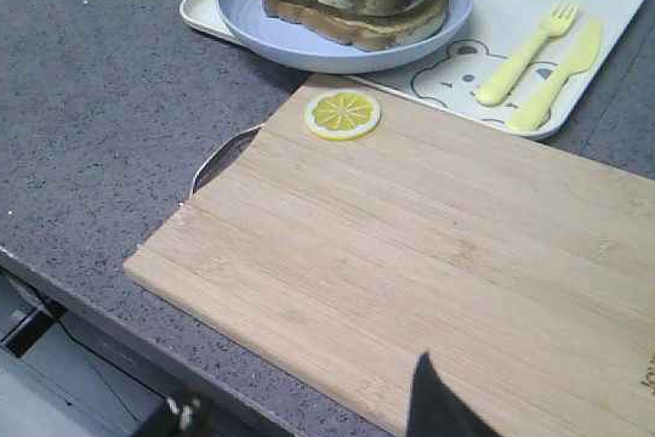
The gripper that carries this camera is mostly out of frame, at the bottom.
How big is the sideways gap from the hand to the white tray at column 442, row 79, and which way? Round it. 5 in right
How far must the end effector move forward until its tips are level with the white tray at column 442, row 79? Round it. 17 in
